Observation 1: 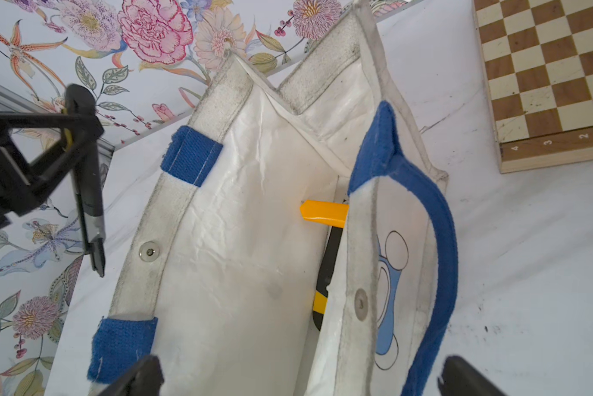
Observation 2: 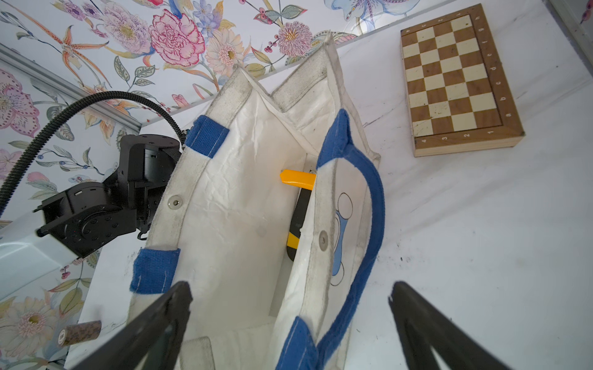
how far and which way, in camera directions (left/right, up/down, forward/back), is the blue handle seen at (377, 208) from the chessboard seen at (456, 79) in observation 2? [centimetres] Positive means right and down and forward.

[-15.0, 18.1, -5.9]

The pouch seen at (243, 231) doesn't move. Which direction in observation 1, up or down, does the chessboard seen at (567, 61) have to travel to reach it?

down

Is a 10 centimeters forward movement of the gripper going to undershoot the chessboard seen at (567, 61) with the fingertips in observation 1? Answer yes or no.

yes

